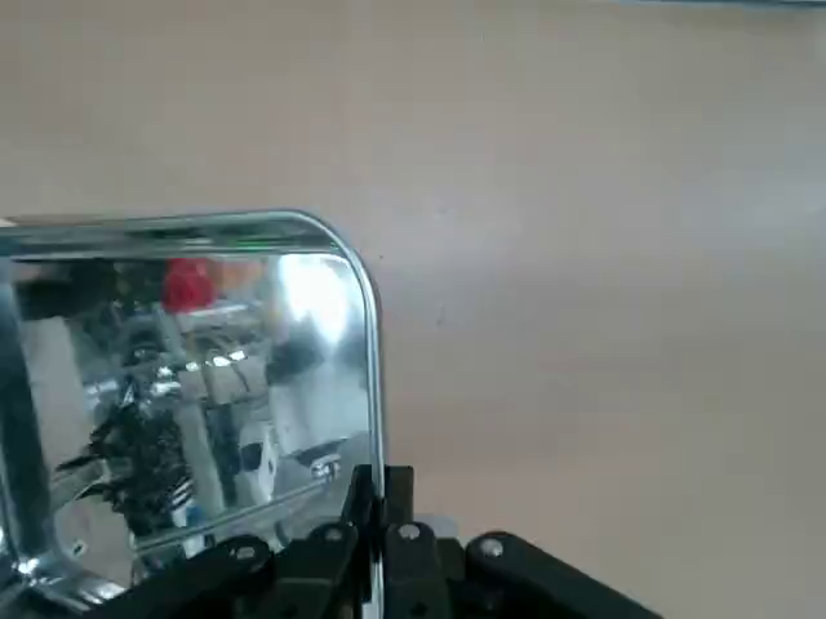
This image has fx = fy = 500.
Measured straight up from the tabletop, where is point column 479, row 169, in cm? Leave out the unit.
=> 0.0
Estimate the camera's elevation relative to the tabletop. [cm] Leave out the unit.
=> 55.7
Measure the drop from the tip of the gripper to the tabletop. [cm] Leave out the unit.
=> 40.5
